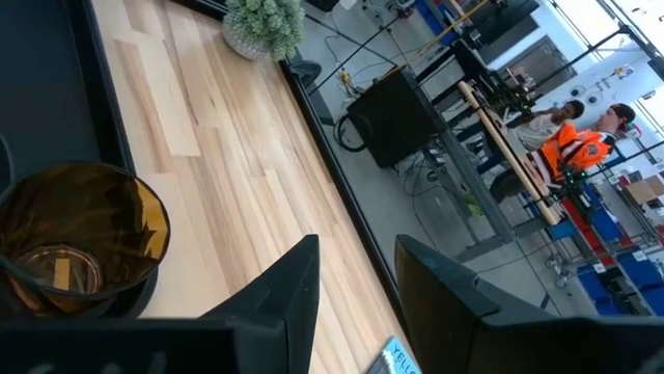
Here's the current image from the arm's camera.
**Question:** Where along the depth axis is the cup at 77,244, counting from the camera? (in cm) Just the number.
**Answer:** 27.7

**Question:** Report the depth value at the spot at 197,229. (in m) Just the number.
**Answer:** 0.382

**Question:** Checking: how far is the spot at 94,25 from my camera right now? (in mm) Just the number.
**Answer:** 403

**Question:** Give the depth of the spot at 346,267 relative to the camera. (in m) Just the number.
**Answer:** 0.533

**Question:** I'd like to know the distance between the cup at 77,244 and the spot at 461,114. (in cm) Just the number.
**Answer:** 311.7

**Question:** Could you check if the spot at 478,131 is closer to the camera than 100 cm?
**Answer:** No.

